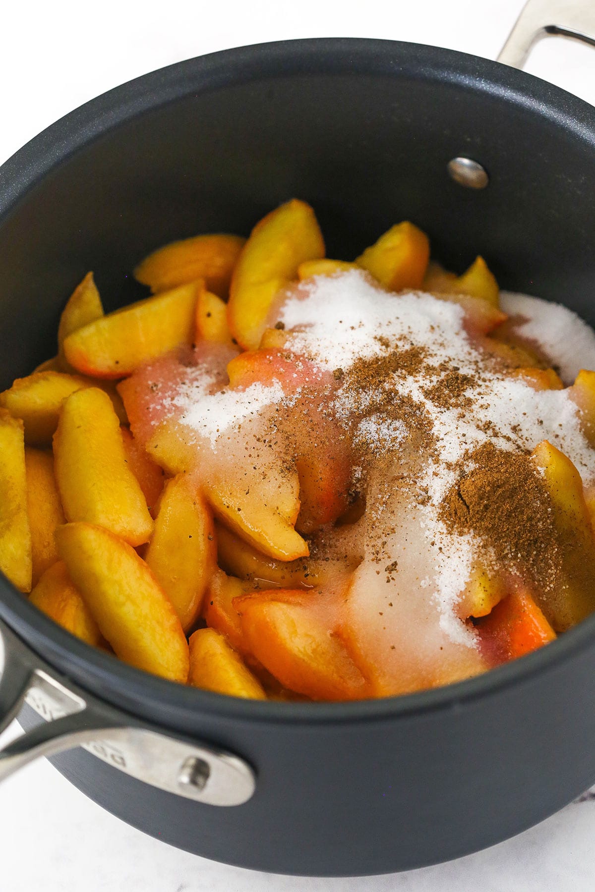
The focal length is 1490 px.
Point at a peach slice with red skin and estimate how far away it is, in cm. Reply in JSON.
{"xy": [98, 469], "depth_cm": 52.1}
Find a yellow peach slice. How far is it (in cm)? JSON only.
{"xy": [124, 599], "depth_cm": 47.8}
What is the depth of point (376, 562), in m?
0.505
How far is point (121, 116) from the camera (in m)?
0.559
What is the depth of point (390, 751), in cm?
41.7
